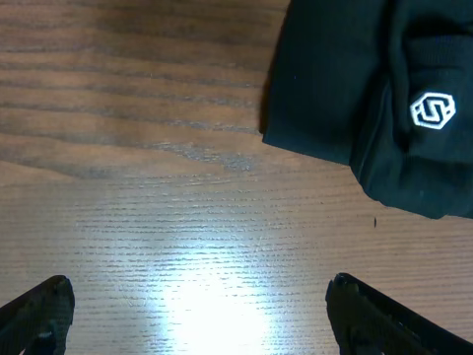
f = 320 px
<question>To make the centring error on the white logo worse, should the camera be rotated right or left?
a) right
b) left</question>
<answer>b</answer>
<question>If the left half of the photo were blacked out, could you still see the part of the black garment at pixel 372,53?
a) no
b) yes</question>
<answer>b</answer>
